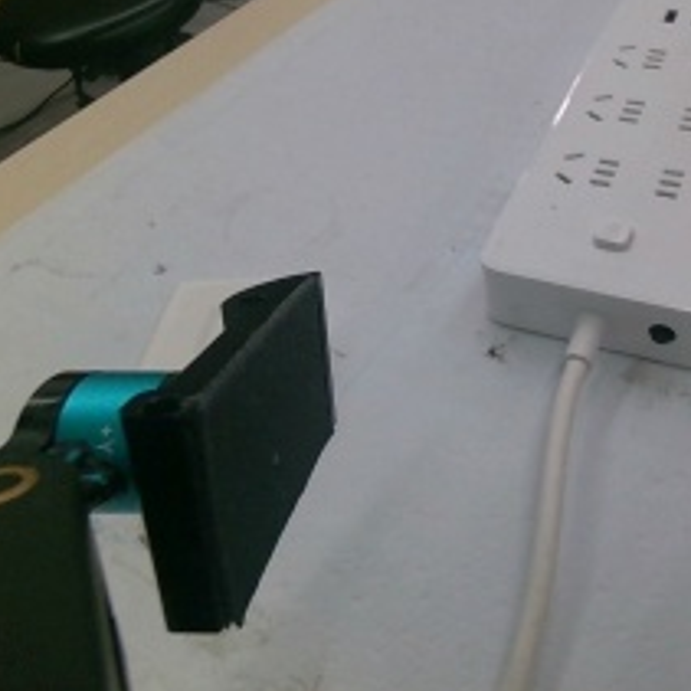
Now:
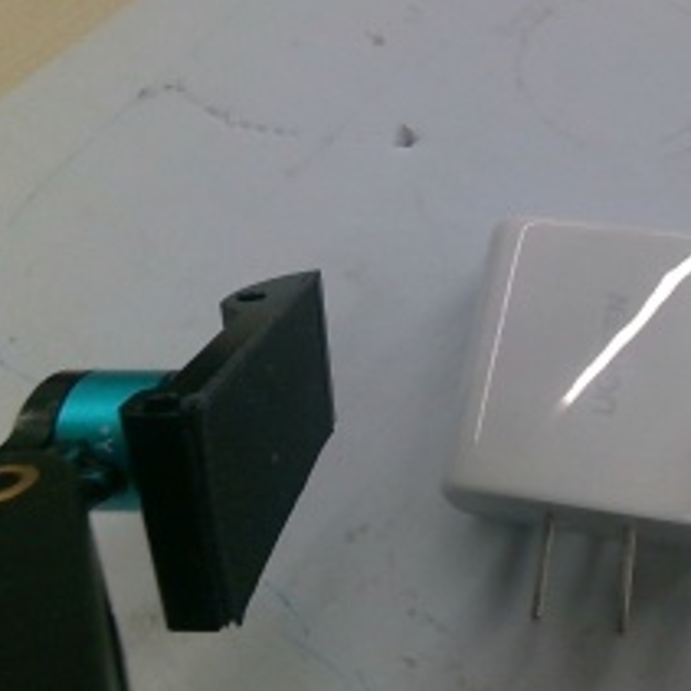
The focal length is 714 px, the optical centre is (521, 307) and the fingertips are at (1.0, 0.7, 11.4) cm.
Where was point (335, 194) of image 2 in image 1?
[117, 302]
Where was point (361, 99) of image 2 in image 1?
[138, 254]
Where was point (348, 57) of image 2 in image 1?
[134, 234]
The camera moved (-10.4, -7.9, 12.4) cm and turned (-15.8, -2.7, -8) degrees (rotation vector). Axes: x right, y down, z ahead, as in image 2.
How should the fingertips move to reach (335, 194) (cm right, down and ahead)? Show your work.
In image 1: (117, 302)
Lens distortion: small
With the camera's turn undone = (117, 302) rotated by (15.8, 2.7, 8) degrees = (160, 46)
Disparity in x = 160 - 335 = -175 px
Pixels from centre = 160 - 521 = -361 px
Depth = (focal length * move right - pixels from centre * move ahead) / disparity = (714 * (-10.4) - (-361) * 12.4) / (-175) = (-7425.6 - (-4476.4)) / (-175) = -2949.2 / (-175) = 16.9 cm
Right of the camera = (x - centre x) * depth / focal length = (335 - 521) * 16.9 / 714 = -4.4 cm
Down from the camera = (y - centre y) * depth / focal length = (194 - 307) * 16.9 / 714 = -2.7 cm
From the fingertips = (right, down, depth) - fingertips = (-4.4, -2.7, 16.9) - (1.0, 0.7, 11.4) = (-5.4, -3.4, 5.5) cm
Between the fingers? no
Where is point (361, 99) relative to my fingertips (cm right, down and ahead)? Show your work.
In image 1: (138, 254)
Lens distortion: small
With the camera's turn undone = (138, 254) rotated by (15.8, 2.7, 8) degrees = (181, -4)
Disparity in x = 181 - 361 = -180 px
Pixels from centre = 181 - 521 = -340 px
Depth = (focal length * move right - pixels from centre * move ahead) / disparity = (714 * (-10.4) - (-340) * 12.4) / (-180) = (-7425.6 - (-4216)) / (-180) = -3209.6 / (-180) = 17.8 cm
Right of the camera = (x - centre x) * depth / focal length = (361 - 521) * 17.8 / 714 = -4.0 cm
Down from the camera = (y - centre y) * depth / focal length = (99 - 307) * 17.8 / 714 = -5.2 cm
From the fingertips = (right, down, depth) - fingertips = (-4.0, -5.2, 17.8) - (1.0, 0.7, 11.4) = (-5.0, -5.9, 6.4) cm
Between the fingers? no
